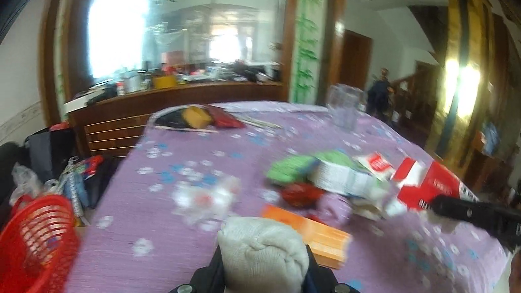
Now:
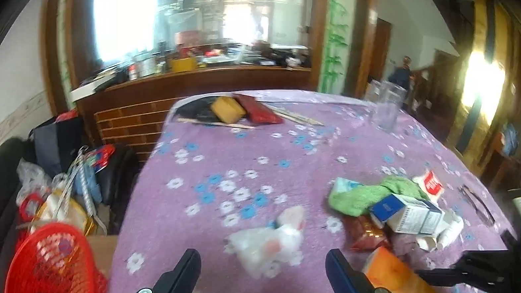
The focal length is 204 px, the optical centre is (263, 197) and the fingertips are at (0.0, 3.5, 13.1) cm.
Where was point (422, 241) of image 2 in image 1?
[367, 212]
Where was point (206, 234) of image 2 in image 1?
[162, 203]
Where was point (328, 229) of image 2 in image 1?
[263, 198]
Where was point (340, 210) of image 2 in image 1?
[273, 178]
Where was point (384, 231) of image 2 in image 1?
[310, 191]
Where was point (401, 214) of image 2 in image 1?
[318, 170]
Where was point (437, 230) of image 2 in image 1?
[373, 195]
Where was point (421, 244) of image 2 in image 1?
[365, 214]
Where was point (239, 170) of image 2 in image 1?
[198, 161]
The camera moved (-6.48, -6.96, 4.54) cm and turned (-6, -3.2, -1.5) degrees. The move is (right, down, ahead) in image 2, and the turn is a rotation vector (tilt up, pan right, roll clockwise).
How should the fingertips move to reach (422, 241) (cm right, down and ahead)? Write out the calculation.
Same point in image 1: (367, 212)
Lens distortion: too large to triangulate
Depth ≈ 22.4 cm
Right of the camera ≈ 22.9 cm
Down from the camera ≈ 6.3 cm
From the fingertips = (right, down, depth) − fingertips = (22.9, 6.3, 22.4) − (0.0, 3.5, 13.1) = (22.9, 2.8, 9.3) cm
If I closed now, would that point be between the fingertips? no
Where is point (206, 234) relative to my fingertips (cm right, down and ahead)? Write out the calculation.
Same point in image 1: (162, 203)
Lens distortion: small
Without the rotation = (162, 203) rotated by (6, 3.2, 1.5) degrees = (176, 179)
Disparity in y = 179 − 234 = -55 px
Pixels from centre = 179 − 197 = -18 px
Depth = (focal length × move down − pixels from centre × move ahead) / disparity = (204 × (-6.96) − (-18) × 4.54) / (-55) = (-1419.84 − (-81.72)) / (-55) = -1338.12 / (-55) = 24.3 cm
Right of the camera ≈ -7.1 cm
Down from the camera ≈ 4.6 cm
From the fingertips = (right, down, depth) − fingertips = (-7.1, 4.6, 24.3) − (0.0, 3.5, 13.1) = (-7.1, 1.1, 11.2) cm
If I closed now, would that point be between the fingertips? no
